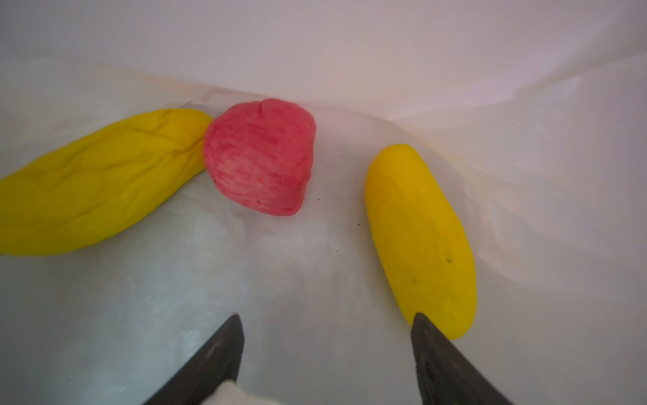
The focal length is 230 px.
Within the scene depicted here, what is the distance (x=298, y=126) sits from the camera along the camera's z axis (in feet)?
0.435

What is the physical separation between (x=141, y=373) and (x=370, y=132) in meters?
0.231

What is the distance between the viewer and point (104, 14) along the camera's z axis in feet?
0.716

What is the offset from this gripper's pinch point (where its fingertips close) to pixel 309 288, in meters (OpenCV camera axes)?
(-0.010, 0.008, 0.061)

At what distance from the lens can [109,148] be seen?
0.419 feet

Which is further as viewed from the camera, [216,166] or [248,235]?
[248,235]

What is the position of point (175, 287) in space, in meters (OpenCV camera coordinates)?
(-0.094, 0.053, 0.142)

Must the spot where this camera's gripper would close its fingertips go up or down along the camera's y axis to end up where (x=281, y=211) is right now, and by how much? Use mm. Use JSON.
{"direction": "up", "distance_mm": 42}

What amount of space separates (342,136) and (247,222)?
113 mm

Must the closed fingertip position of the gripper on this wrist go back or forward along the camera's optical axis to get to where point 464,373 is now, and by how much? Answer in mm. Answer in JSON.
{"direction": "back", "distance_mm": 31}

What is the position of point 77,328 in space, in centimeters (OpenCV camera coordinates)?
(-13.7, 6.8, 12.6)

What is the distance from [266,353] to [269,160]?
4.22 inches

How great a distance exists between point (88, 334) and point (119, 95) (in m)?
0.167

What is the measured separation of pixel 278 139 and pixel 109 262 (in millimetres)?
130

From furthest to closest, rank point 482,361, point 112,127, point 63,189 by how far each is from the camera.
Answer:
1. point 482,361
2. point 112,127
3. point 63,189

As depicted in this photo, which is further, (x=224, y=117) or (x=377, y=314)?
(x=377, y=314)

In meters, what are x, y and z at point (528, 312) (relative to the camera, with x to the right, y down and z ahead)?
(0.160, 0.085, 0.179)

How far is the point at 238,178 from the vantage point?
0.415 feet

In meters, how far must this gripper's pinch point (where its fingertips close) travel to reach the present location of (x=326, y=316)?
0.061

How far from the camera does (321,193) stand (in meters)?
0.186

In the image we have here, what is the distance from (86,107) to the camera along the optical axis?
7.03 inches

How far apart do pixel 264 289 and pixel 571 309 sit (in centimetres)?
24.6

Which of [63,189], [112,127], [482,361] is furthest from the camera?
[482,361]

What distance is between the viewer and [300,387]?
0.436ft

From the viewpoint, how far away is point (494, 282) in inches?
7.22

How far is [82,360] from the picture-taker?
0.396 ft
